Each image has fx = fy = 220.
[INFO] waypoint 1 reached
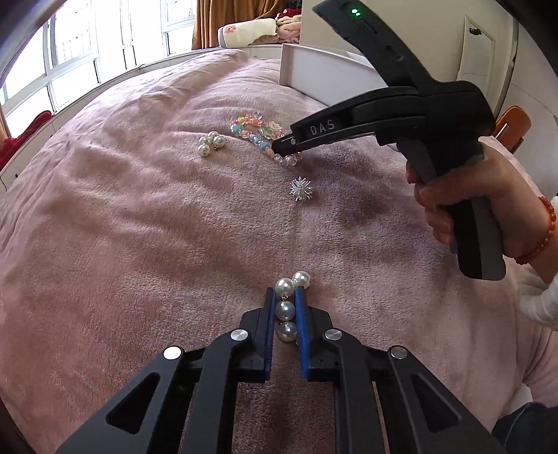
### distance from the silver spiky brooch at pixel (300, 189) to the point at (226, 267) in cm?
Approx. 9 centimetres.

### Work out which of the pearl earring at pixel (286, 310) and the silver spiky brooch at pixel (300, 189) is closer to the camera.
The pearl earring.

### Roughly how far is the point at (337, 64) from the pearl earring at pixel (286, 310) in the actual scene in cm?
Approx. 33 centimetres.

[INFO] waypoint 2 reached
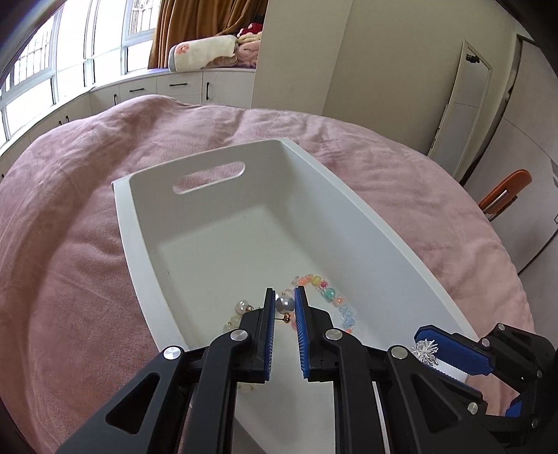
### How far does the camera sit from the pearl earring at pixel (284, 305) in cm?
Approx. 11 centimetres.

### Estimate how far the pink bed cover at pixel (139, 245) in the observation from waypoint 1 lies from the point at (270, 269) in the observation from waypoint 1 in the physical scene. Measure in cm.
Approx. 9 centimetres.

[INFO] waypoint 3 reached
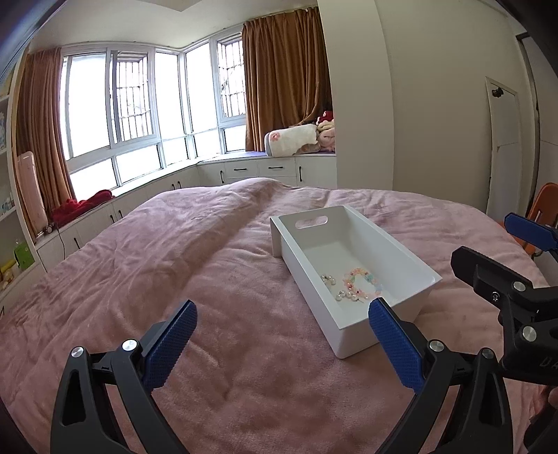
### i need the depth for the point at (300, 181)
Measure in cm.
Approx. 176 centimetres.

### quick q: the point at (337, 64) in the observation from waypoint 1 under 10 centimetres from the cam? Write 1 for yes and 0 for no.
0

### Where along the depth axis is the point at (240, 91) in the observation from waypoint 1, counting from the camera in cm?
Approx. 27 centimetres.

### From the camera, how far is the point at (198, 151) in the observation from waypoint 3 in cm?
Approx. 268 centimetres.

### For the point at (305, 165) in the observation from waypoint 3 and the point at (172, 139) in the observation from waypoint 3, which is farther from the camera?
The point at (172, 139) in the observation from waypoint 3.

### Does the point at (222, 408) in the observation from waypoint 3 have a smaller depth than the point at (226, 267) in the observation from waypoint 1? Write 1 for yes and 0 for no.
0

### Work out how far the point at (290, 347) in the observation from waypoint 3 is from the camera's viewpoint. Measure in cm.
Approx. 28 centimetres.

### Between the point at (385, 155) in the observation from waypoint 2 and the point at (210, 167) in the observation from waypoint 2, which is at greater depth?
The point at (385, 155) in the observation from waypoint 2.

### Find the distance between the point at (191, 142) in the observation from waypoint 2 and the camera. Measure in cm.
Approx. 34 centimetres.

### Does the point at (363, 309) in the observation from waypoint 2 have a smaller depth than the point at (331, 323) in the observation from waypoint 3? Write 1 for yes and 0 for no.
1

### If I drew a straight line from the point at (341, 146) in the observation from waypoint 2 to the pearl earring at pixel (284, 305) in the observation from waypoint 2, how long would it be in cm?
Approx. 43 centimetres.

